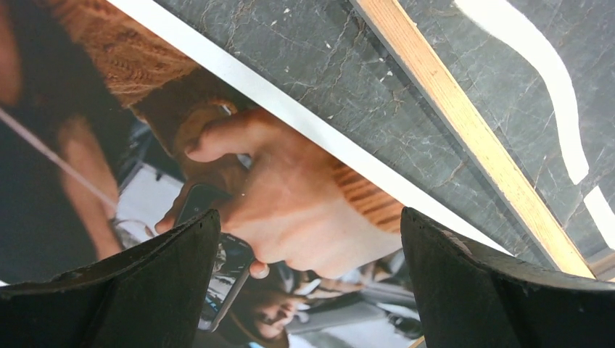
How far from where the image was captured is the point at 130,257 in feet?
0.286

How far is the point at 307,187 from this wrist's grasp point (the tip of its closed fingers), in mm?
80

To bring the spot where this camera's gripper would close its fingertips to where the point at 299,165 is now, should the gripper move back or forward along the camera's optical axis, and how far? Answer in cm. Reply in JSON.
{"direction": "forward", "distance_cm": 7.4}

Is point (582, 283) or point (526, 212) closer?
point (582, 283)

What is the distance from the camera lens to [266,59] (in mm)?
202

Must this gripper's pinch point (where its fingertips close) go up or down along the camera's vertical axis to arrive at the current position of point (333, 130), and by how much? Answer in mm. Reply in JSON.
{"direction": "up", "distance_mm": 49}

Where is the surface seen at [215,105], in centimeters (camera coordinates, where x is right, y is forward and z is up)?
(-6.5, 21.0, 4.7)

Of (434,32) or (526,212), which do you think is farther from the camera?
(526,212)

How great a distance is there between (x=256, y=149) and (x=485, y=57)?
0.526ft

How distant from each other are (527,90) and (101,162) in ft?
0.985

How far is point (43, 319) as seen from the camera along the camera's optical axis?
52 mm

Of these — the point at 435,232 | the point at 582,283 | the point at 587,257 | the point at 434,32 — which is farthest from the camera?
the point at 587,257

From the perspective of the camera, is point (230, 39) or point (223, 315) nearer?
point (230, 39)

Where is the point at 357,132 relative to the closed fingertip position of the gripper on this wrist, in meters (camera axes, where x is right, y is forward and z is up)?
(0.033, 0.067, 0.048)

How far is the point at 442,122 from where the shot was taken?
211mm

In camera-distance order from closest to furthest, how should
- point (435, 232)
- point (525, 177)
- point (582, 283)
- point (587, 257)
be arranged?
1. point (582, 283)
2. point (435, 232)
3. point (525, 177)
4. point (587, 257)

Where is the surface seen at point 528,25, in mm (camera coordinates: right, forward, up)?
(131, 188, 91)

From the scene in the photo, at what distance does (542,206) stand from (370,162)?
13.4cm

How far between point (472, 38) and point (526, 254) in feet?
0.562

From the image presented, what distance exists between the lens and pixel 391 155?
221mm

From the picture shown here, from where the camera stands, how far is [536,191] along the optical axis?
0.226 m

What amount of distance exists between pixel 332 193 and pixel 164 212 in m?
0.131

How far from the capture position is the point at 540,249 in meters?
0.243

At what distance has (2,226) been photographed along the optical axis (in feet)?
0.833

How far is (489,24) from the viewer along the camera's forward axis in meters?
0.189

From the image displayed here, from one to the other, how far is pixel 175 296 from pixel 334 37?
0.168 m

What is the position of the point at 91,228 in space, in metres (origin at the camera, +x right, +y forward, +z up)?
(-0.179, 0.251, -0.043)
